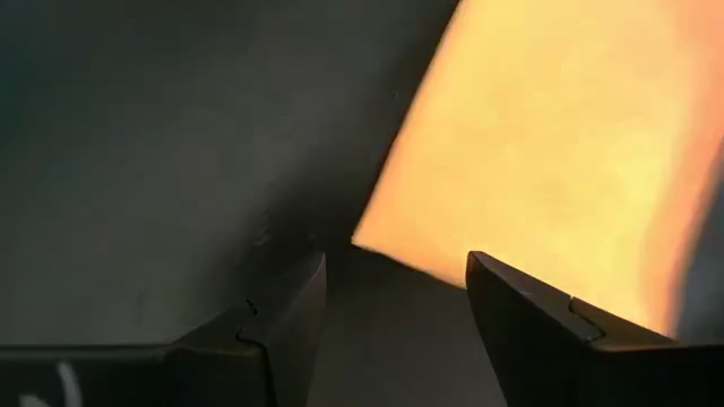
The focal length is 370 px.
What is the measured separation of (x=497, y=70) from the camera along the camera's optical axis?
0.169 metres

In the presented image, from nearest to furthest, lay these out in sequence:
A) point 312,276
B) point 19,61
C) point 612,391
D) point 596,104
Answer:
point 612,391
point 312,276
point 19,61
point 596,104

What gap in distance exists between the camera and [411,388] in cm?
17.0

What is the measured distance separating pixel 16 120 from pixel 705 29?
31.9cm

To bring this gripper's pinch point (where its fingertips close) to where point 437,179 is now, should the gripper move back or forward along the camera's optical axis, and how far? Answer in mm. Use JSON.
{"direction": "forward", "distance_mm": 55}

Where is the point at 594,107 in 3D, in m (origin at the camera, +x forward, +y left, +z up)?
(0.177, -0.112, 0.048)

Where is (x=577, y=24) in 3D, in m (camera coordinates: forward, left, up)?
(0.176, -0.104, 0.089)

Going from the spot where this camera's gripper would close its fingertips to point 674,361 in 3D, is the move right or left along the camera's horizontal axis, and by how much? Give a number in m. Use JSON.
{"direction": "right", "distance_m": 0.027}

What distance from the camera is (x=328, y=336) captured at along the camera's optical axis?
0.536ft

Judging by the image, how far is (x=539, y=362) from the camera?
0.070 m

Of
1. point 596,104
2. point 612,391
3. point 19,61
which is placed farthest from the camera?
point 596,104

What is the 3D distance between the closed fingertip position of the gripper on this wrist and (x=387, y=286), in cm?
6.1

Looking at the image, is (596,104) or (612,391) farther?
(596,104)

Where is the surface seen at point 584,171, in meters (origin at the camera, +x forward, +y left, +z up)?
(0.177, -0.107, 0.017)

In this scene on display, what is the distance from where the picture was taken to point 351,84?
0.164 metres

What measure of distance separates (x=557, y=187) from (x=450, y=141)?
0.058 m

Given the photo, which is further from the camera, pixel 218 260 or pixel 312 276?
pixel 218 260

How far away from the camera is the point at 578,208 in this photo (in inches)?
6.94

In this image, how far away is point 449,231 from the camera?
0.544ft

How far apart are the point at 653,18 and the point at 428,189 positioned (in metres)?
0.147

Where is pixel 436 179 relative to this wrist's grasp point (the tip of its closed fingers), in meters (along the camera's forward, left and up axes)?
(0.055, -0.022, 0.031)

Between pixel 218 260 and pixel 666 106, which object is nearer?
pixel 218 260

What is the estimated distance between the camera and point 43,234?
0.470 ft

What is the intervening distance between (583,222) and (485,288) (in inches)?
4.51

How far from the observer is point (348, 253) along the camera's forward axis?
164mm

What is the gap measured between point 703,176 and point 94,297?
29.5 centimetres

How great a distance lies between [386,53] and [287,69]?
0.148 ft
